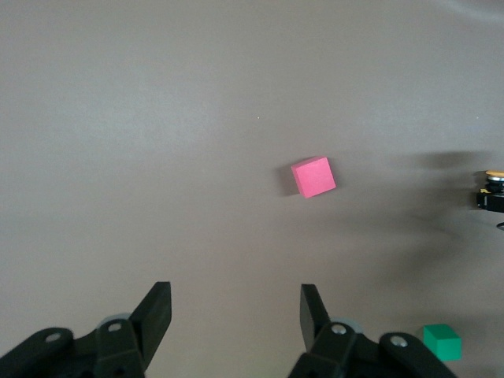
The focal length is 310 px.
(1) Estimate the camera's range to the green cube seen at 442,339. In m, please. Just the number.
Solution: 0.623
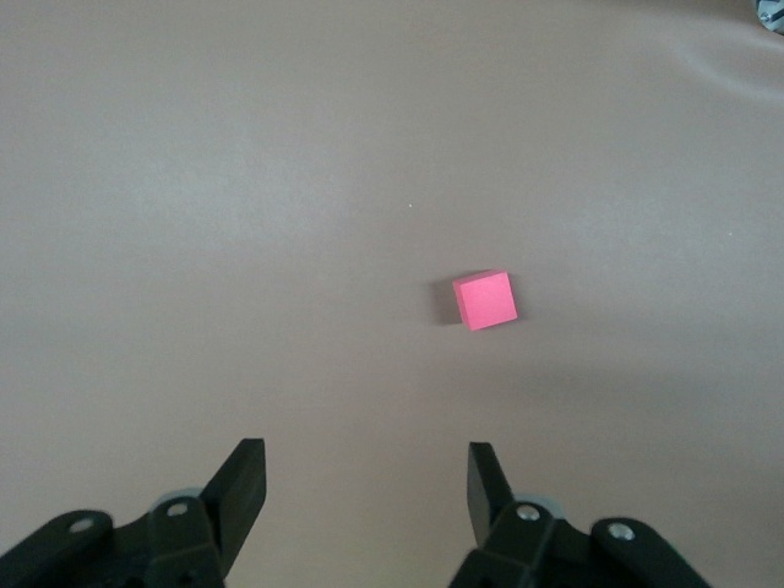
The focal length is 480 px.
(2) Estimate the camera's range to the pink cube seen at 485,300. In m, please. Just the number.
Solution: 0.579
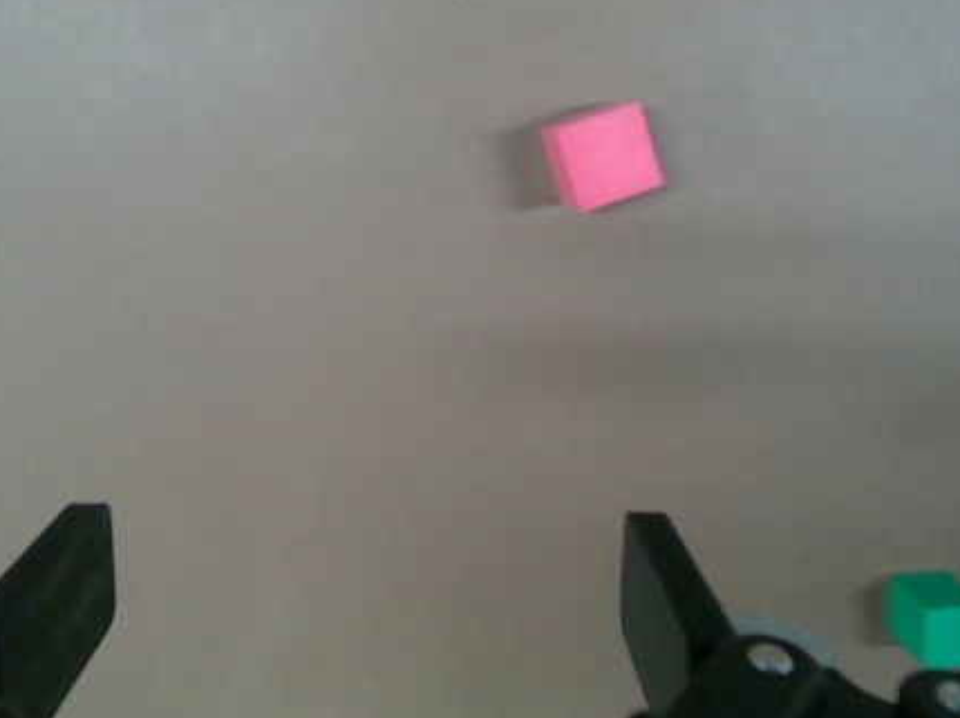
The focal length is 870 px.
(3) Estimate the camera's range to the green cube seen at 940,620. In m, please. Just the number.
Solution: 0.650
